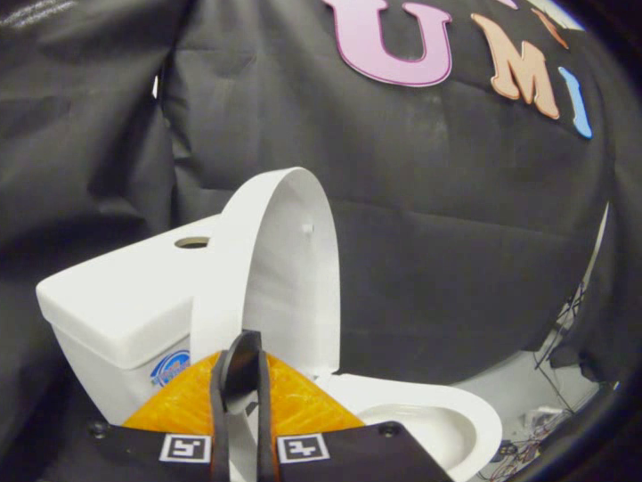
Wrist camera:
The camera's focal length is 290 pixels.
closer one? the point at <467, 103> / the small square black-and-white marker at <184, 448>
the small square black-and-white marker at <184, 448>
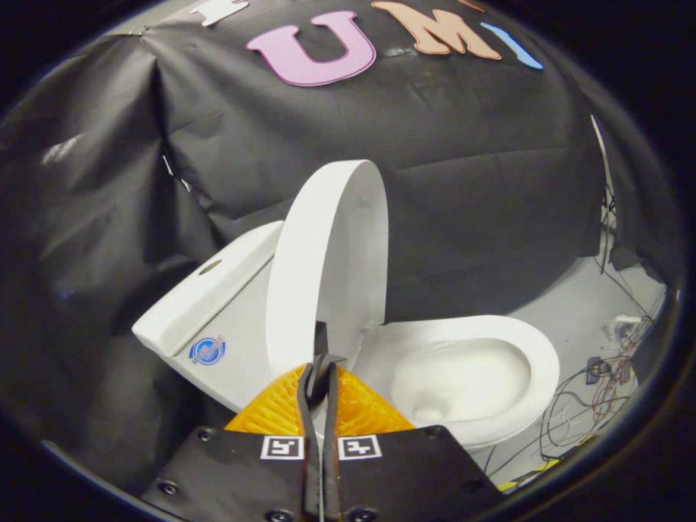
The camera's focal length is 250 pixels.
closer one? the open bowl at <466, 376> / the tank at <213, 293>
the tank
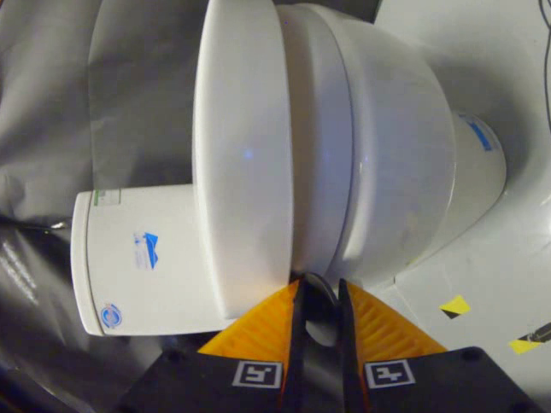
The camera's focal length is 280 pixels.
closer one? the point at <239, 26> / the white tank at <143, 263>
the point at <239, 26>
